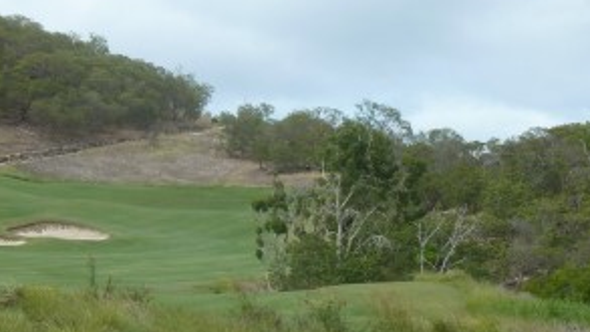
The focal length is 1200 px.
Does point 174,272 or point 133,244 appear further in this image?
point 133,244

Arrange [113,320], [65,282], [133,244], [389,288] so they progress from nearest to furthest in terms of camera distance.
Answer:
[113,320]
[389,288]
[65,282]
[133,244]

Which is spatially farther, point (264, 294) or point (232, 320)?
point (264, 294)

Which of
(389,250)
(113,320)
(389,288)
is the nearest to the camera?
(113,320)

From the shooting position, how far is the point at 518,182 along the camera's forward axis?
72.2 metres

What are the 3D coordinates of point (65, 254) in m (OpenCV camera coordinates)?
(-9.26, 3.58, 47.66)

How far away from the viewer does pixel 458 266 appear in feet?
153

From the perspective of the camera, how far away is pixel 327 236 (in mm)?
40119

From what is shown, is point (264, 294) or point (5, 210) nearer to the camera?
point (264, 294)

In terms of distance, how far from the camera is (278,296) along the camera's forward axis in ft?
80.8

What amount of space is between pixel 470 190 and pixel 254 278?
33237mm

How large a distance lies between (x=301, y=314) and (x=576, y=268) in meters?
32.2

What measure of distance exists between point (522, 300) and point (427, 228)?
21039 mm

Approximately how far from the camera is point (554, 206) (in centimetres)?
6409

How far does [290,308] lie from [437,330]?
298cm

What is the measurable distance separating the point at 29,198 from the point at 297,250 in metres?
34.8

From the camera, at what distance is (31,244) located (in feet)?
173

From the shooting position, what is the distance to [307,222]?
42320mm

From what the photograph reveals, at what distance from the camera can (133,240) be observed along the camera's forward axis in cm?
5683

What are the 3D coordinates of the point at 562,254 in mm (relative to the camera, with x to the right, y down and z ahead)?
(12402, 4137, 57142)

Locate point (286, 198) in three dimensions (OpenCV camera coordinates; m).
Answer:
(-0.30, 1.15, 42.57)

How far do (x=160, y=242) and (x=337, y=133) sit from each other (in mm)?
18440

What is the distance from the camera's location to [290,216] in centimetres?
4126
